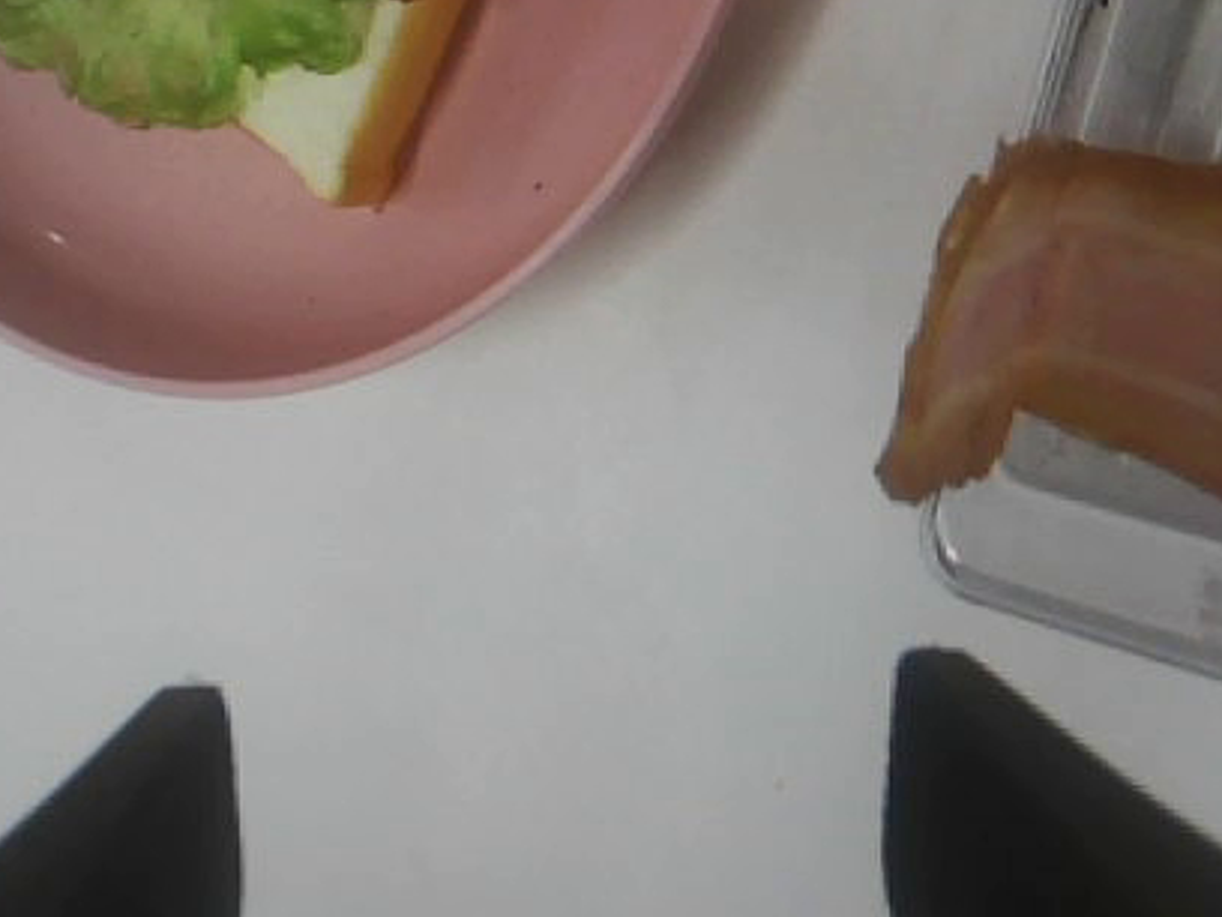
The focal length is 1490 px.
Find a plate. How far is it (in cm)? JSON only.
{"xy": [157, 259], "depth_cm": 29.1}
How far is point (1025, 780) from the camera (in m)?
0.095
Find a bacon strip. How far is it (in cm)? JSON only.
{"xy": [1181, 313], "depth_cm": 23.2}
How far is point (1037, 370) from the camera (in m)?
0.235
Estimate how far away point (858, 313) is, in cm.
25.8
